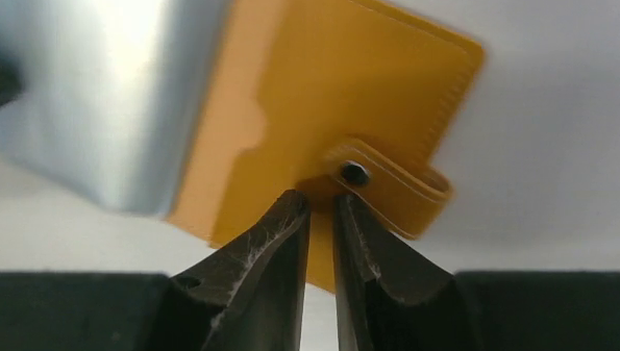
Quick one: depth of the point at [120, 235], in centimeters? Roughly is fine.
~19 cm
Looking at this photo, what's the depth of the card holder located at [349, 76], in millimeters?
~136 mm
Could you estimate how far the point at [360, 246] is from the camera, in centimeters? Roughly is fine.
~10 cm
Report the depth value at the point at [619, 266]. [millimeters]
~153 mm
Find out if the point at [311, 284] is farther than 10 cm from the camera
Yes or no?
yes
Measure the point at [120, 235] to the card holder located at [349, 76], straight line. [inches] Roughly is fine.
~5 in
